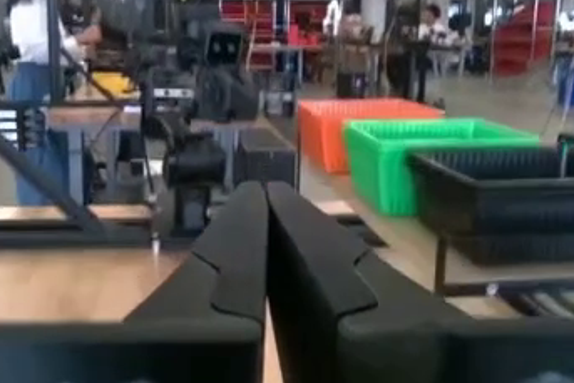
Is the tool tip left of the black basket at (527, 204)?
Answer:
yes
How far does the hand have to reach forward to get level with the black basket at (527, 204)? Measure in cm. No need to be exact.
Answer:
Roughly 22 centimetres ahead of the tips.
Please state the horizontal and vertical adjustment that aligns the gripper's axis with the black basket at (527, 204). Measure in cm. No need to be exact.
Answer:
It's 20 centimetres to the right and 13 centimetres down.
